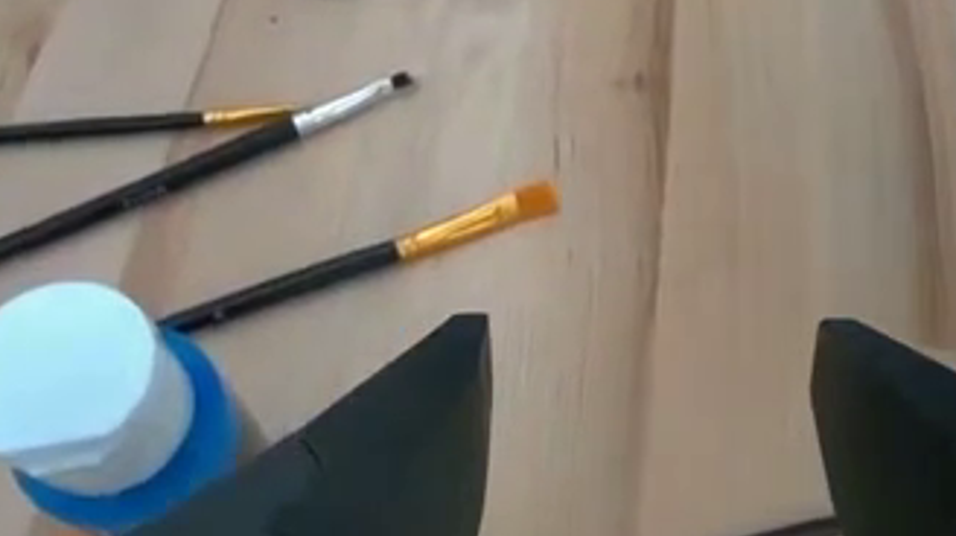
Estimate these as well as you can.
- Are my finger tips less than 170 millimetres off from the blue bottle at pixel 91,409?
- Yes.
